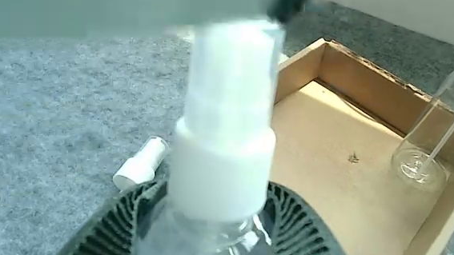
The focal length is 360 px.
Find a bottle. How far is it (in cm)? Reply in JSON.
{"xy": [205, 254], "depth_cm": 10.2}
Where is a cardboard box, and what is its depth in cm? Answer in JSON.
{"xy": [344, 113], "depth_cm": 31.0}
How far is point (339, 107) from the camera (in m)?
0.314
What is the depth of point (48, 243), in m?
0.217
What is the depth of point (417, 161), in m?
0.280
